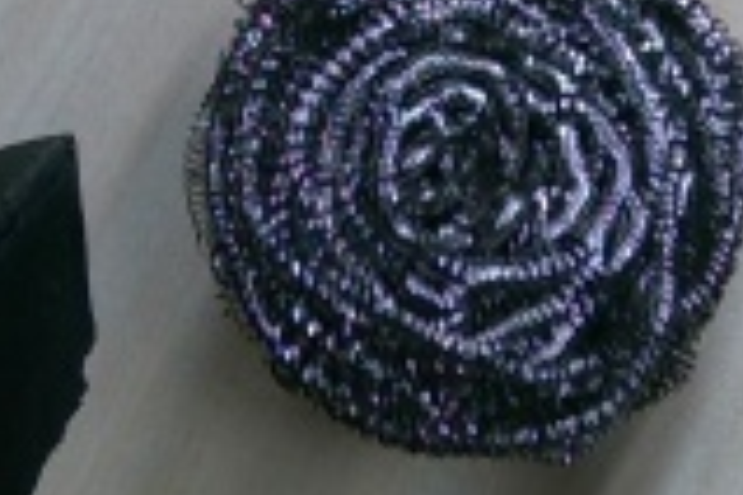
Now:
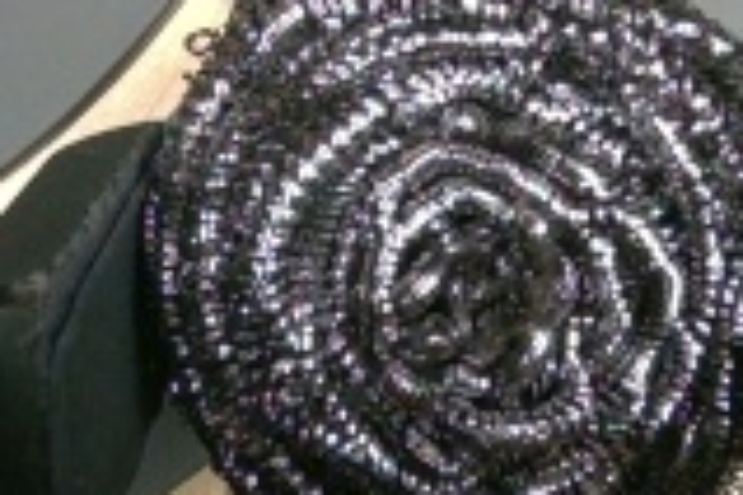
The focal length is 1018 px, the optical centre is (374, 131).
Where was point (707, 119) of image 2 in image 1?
moved
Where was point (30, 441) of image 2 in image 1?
on the gripper
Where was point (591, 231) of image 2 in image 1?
moved
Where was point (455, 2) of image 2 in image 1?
moved
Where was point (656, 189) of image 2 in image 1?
moved
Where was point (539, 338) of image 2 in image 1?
moved
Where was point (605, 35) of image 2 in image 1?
moved
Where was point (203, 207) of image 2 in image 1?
moved
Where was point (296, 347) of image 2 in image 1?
moved
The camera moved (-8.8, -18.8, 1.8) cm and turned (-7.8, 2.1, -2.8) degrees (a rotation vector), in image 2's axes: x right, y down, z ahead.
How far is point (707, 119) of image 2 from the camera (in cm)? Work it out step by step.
Same point in image 1: it moved, so can't triangulate
Estimated depth ≈ 8.1 cm
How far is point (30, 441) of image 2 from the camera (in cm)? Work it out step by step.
Same point in image 1: it moves with the camera, so can't triangulate
Estimated depth ≈ 6.7 cm
